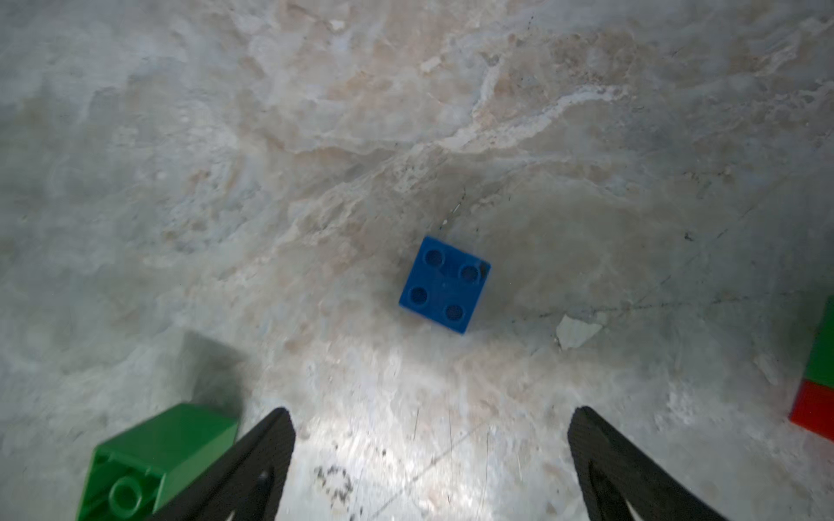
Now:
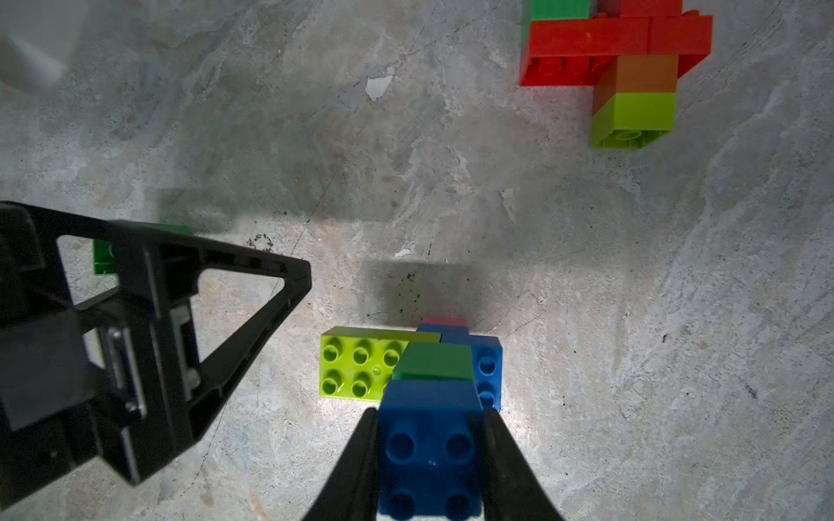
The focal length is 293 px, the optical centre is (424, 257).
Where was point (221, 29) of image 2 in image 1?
[370, 156]
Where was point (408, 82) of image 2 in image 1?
[623, 345]
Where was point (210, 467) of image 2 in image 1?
out of view
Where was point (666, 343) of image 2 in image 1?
out of view
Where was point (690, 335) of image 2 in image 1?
out of view
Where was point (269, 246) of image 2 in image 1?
[345, 490]
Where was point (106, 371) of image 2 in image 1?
moved
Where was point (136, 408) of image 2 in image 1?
moved
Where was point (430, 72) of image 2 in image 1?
[660, 344]
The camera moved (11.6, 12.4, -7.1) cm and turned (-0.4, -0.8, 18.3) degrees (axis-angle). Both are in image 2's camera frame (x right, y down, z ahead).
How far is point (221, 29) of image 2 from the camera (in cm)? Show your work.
In image 1: (370, 156)
Lens distortion: small, but non-square pixels can throw off triangulation
Depth by eye ≈ 22.4 cm
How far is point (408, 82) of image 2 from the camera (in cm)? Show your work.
In image 1: (623, 345)
Lens distortion: small, but non-square pixels can throw off triangulation
Depth by eye ≈ 21.1 cm
